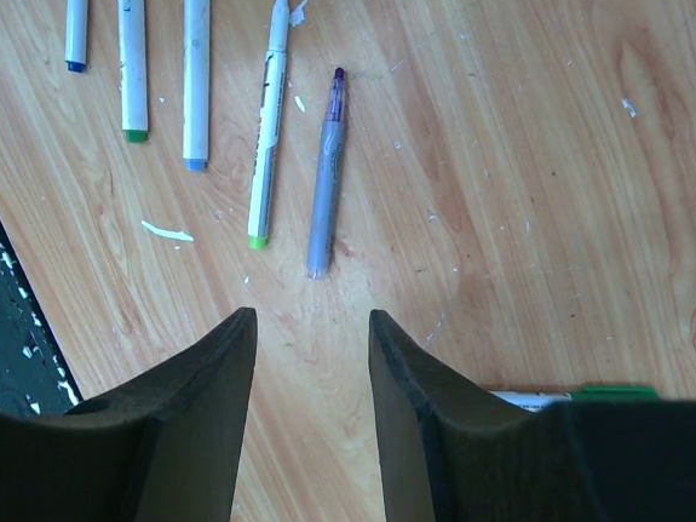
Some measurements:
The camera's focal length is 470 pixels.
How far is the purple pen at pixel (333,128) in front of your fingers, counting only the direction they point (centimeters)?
11.5 cm
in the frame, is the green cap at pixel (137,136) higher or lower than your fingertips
higher
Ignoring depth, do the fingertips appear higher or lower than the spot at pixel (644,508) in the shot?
higher
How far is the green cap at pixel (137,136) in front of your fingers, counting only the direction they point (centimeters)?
13.6 cm
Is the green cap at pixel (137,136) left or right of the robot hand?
left
